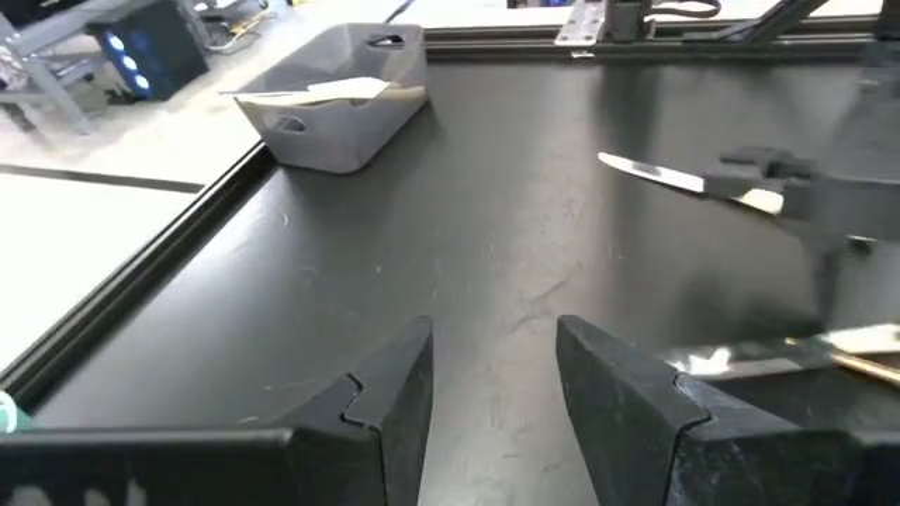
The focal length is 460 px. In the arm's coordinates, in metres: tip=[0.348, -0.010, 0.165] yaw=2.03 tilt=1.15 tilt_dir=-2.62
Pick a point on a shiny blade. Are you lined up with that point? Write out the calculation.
Shiny blade: at (650, 172)
Where the gripper would land if it went straight down: below the image
Offset right in the image ~ 0.141 m
Offset up in the image ~ 0.276 m
Image right, in the arm's axes = (cos(yaw), sin(yaw)) = (cos(2.03), sin(2.03)) = (-0.443, 0.896)
Image up, in the arm's axes = (-sin(yaw), cos(yaw)) = (-0.896, -0.443)
Move = offset right * image right + offset up * image up = 0.141 * (-0.443, 0.896) + 0.276 * (-0.896, -0.443) = (-0.310, 0.004) m
New position = tip + move = (0.348, -0.010) + (-0.310, 0.004) = (0.038, -0.006) m
Distance to move = sqrt((-0.310)**2 + 0.004**2) = 0.310 m
Lined up (within 0.02 m)? 0.310 >= 0.02, so no
